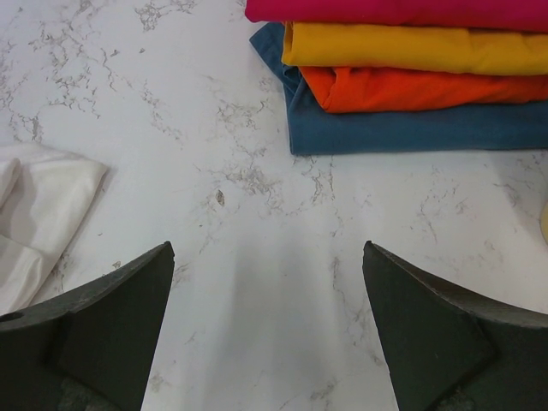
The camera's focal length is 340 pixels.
Question: In the camera's view, which direction should the gripper travel to get farther from the orange tee, right or left? Answer in JSON.
Answer: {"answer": "left"}

Question: Is the white cloth at [48, 186] neither left of the centre nor in the exact middle of the photo? Answer in JSON.
Answer: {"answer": "no"}

